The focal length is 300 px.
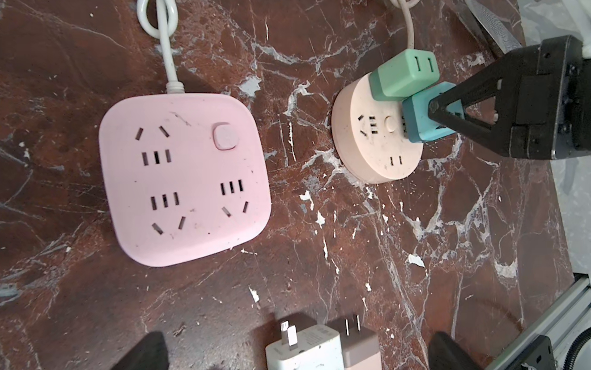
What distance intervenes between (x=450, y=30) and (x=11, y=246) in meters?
0.507

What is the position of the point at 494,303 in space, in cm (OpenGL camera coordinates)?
(26.5, -14.7, -39.8)

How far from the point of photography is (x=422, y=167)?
1.160 feet

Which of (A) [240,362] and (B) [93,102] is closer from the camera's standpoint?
(B) [93,102]

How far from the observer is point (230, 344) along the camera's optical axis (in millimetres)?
224

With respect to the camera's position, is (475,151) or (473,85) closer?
(473,85)

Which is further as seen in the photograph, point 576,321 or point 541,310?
point 576,321

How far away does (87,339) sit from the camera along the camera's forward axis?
7.20 inches

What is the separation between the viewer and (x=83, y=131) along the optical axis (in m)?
0.192

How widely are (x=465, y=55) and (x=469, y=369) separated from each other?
0.460m

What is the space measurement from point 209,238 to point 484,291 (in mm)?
372

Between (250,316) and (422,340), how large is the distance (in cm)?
20.3

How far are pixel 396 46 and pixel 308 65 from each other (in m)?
0.137

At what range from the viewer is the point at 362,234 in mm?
297

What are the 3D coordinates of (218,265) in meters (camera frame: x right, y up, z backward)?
(-0.057, -0.055, -0.225)

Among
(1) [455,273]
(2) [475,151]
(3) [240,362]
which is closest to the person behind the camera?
(3) [240,362]

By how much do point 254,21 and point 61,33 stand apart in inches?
5.44

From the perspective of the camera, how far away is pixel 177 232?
18.5 cm

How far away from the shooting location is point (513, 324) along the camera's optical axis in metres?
0.416

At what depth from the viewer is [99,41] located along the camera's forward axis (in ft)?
0.658

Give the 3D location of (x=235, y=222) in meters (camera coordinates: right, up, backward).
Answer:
(-0.040, -0.023, -0.203)

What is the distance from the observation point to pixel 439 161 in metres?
0.371

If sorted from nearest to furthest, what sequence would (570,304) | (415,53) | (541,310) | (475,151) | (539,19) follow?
(415,53) → (475,151) → (541,310) → (570,304) → (539,19)
